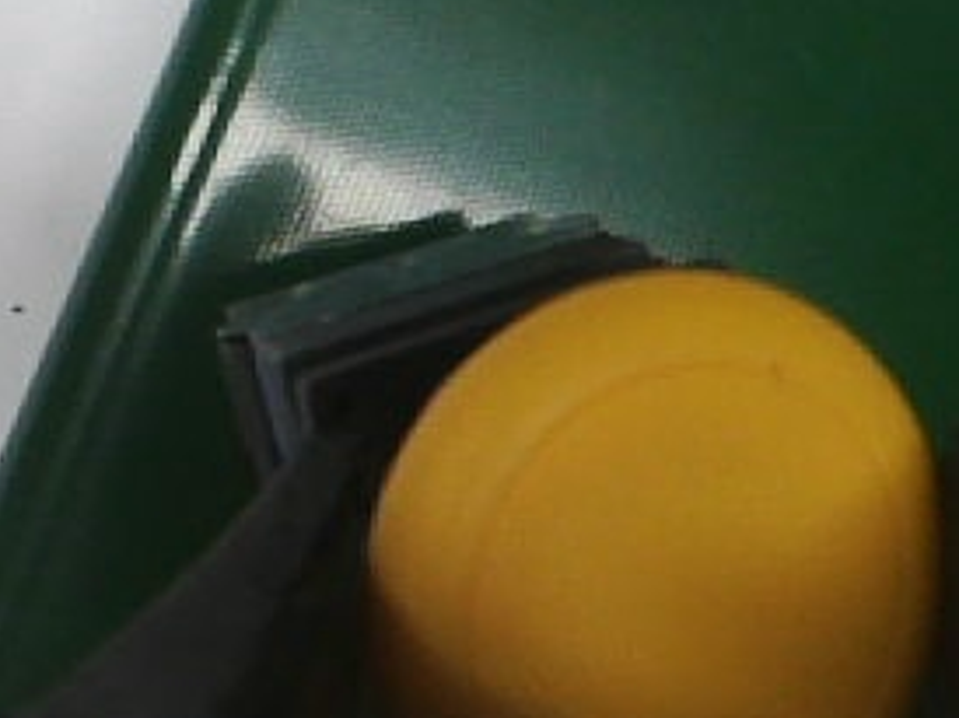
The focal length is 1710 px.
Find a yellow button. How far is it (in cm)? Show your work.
Location: (652, 551)
Endpoints: (376, 583), (936, 583)
Size in the image = 936 - 376 = 560 px
True size ≈ 3.7 cm
Depth = focal length × true size / size in the image = 1710 × 3.7 / 560 = 11.3 cm
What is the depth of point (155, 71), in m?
0.262
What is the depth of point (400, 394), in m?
0.151
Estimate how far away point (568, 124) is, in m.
0.208
